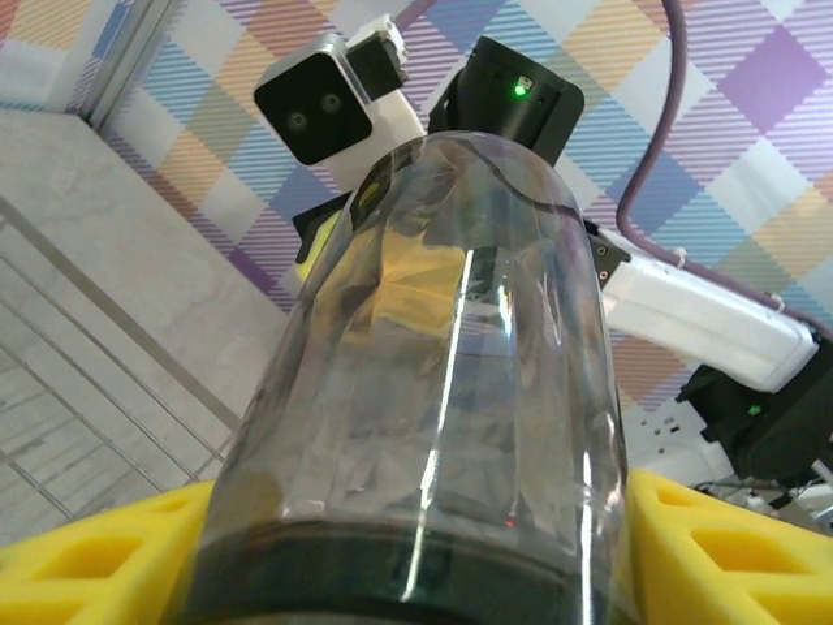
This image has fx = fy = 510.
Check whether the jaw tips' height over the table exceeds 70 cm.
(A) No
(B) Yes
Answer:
(A) No
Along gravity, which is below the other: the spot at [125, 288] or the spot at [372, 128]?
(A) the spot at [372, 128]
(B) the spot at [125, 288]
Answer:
(B) the spot at [125, 288]
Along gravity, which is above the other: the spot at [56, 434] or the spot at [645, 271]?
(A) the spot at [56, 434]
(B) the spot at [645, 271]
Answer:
(B) the spot at [645, 271]
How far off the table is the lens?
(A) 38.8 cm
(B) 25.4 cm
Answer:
(A) 38.8 cm
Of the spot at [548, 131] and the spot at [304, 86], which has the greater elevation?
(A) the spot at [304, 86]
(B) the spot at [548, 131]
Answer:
(B) the spot at [548, 131]
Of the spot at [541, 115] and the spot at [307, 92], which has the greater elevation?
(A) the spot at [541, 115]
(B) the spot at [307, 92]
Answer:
(A) the spot at [541, 115]
